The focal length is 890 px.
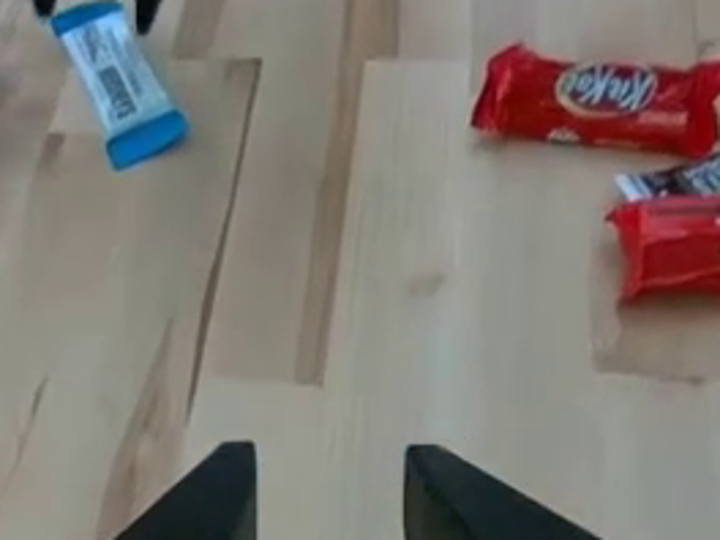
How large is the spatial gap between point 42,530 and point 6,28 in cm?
25.1

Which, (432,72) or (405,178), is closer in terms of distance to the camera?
(405,178)

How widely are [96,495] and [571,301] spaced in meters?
0.174

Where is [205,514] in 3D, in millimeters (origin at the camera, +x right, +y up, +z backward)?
(-15, -23, -81)

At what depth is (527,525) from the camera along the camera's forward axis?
0.083 m

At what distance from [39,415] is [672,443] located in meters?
0.208

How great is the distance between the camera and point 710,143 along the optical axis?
34.5 cm

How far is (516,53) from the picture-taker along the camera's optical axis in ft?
1.141

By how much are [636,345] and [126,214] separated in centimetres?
19.3

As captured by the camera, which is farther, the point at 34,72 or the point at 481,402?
the point at 34,72

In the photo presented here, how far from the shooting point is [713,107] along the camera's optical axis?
13.53 inches

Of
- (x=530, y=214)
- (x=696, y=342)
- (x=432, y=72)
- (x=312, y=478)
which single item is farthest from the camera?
(x=432, y=72)

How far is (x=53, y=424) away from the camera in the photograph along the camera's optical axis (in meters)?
0.293

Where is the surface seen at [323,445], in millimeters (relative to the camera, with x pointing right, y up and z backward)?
(-13, -57, -286)

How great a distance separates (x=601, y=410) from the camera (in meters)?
0.291

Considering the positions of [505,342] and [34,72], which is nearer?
[505,342]

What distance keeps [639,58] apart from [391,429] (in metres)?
0.193

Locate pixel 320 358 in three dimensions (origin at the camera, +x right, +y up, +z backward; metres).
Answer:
(-0.014, -0.031, -0.305)

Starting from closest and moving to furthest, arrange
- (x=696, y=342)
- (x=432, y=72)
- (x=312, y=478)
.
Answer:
1. (x=312, y=478)
2. (x=696, y=342)
3. (x=432, y=72)

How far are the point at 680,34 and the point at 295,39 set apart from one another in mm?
159

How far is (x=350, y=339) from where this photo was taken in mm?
309

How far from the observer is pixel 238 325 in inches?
12.33

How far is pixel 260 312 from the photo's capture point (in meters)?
0.316
